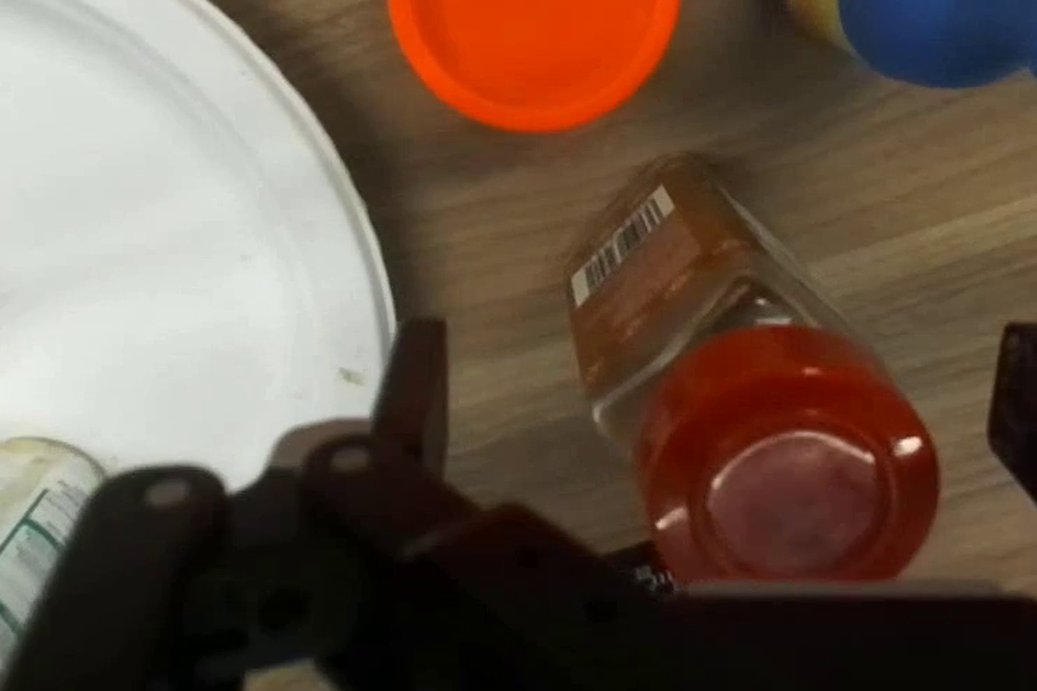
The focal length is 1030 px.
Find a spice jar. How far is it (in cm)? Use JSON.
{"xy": [746, 400], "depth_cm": 13.7}
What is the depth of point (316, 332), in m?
0.24
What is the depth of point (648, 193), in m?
0.23
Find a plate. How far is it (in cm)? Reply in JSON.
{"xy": [25, 151], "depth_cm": 23.7}
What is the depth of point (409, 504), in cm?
10.6
